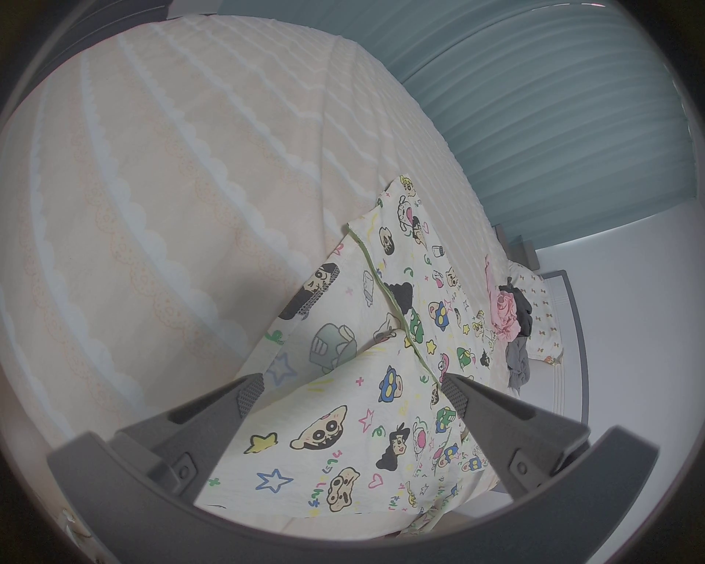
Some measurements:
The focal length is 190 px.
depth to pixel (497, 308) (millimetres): 570
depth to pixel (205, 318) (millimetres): 107
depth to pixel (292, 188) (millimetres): 165
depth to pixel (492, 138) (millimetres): 840
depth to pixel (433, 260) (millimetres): 338
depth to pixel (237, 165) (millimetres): 139
